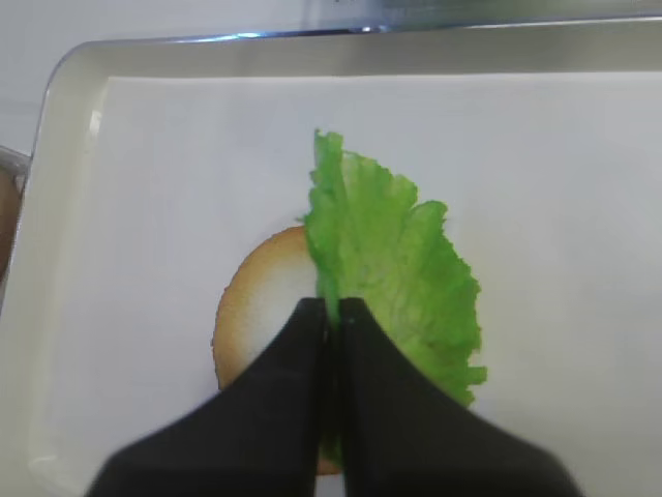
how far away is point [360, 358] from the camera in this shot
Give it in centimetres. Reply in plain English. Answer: Measured from the camera, point [360, 358] is 8.7 cm away.
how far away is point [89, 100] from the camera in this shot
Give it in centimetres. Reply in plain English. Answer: Measured from the camera, point [89, 100] is 29.8 cm away.
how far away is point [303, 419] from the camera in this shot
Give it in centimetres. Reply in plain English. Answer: Measured from the camera, point [303, 419] is 6.7 cm away.
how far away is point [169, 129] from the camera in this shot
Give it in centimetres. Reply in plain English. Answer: Measured from the camera, point [169, 129] is 27.8 cm away.
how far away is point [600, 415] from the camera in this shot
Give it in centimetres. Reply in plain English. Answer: Measured from the camera, point [600, 415] is 17.5 cm away.
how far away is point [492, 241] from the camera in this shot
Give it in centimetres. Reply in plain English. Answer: Measured from the camera, point [492, 241] is 19.8 cm away.
